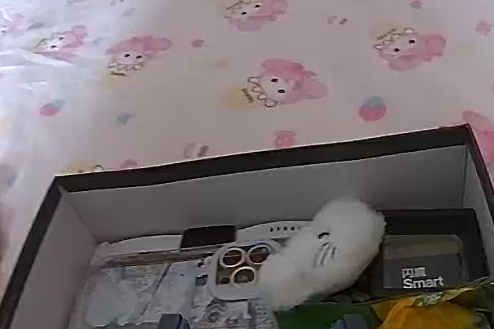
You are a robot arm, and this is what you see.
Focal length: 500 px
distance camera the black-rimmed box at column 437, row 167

32.0 cm

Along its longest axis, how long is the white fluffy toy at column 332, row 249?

8.3 cm

